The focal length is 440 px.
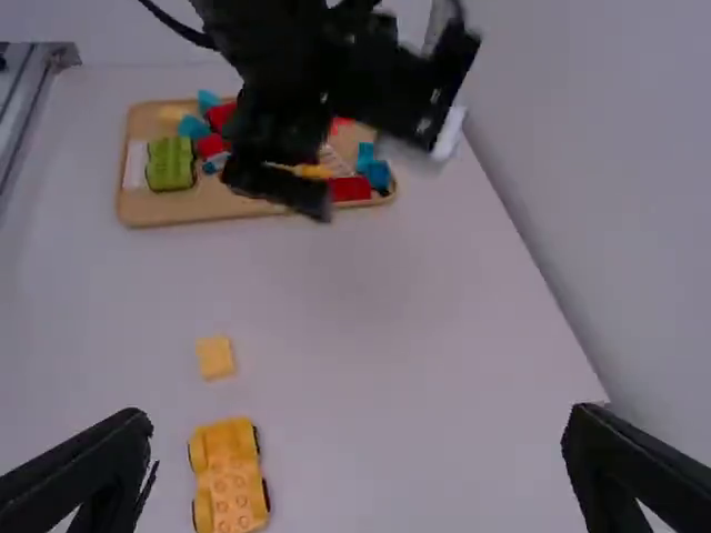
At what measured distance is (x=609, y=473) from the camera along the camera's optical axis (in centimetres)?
7.9

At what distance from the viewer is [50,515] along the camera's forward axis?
66 millimetres

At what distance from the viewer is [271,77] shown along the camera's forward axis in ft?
0.735

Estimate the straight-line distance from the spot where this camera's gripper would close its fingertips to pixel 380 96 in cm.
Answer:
18.7

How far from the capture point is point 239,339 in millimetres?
474

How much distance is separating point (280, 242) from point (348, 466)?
28.2 cm

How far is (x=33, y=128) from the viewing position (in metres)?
0.638

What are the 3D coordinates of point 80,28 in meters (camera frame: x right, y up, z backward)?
(-0.454, 0.401, -0.709)

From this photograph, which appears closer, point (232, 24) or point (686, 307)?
point (232, 24)

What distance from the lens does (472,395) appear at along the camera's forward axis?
0.463m

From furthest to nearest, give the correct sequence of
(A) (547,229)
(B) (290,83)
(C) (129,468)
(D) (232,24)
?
(A) (547,229) → (B) (290,83) → (D) (232,24) → (C) (129,468)

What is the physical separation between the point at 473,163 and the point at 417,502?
506 mm

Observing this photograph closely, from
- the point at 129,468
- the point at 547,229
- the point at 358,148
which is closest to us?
the point at 129,468

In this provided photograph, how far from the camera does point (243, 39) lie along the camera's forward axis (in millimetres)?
202

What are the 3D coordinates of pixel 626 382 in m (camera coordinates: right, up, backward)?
(0.301, -0.124, -0.482)

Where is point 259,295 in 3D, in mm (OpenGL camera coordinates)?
(-114, -28, -509)

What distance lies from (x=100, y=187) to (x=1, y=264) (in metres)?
0.152

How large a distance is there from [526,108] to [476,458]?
18.24 inches

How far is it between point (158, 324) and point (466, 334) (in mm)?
345

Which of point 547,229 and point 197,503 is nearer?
point 197,503

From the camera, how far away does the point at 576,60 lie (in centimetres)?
50.5

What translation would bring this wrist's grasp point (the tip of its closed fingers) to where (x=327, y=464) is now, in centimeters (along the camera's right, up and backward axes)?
(-2.9, -14.6, -31.2)

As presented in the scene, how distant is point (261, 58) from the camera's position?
0.698ft

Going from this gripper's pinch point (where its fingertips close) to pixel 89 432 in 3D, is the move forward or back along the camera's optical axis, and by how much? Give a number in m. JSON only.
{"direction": "back", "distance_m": 0.017}

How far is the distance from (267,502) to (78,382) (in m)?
0.226

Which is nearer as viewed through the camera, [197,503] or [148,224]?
[197,503]

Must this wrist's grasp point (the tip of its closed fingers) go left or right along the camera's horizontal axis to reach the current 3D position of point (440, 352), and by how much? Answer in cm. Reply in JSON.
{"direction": "right", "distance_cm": 9.3}
